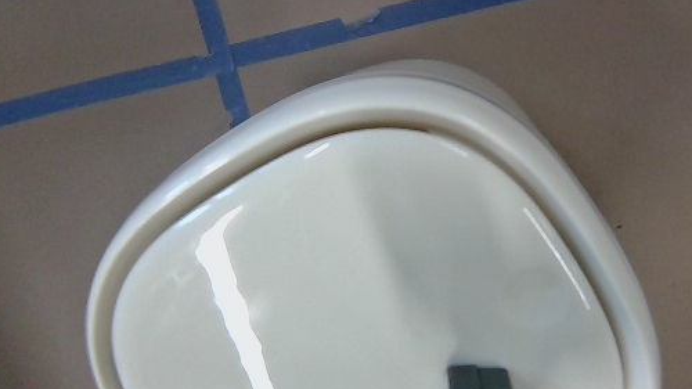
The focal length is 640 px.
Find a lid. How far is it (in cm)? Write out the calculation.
Location: (292, 323)
Edge pixels: (112, 338), (588, 284)
Size in pixels = √((588 − 112)² + (338 − 284)²) = 479 px
Real size ≈ 11.4 cm
Distance = focal length × real size / size in pixels = 640 × 11.4 / 479 = 15.2 cm
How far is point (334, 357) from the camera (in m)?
0.156
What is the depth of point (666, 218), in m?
0.277
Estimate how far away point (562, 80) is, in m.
0.265
